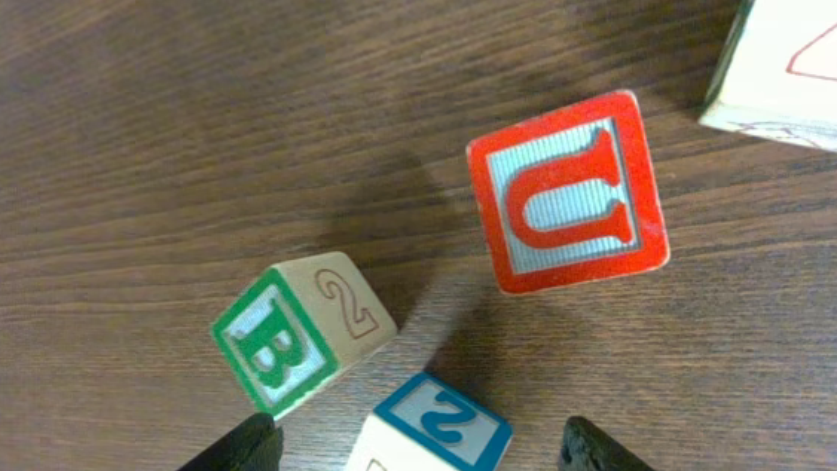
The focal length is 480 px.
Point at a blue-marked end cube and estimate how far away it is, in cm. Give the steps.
Position in the image: (431, 413)
Opposite edges: (397, 389), (500, 457)
Span in the image = sqrt((500 - 397)^2 + (457 - 389)^2) = 123 px
Real span ≈ 2.9 cm
Distance = focal length * real span / span in the image = 480 * 2.9 / 123 = 11.3 cm
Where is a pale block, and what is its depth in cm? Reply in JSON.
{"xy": [431, 443], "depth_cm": 10.6}
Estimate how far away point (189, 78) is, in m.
0.16
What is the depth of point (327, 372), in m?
0.11
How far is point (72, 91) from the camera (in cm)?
18.2
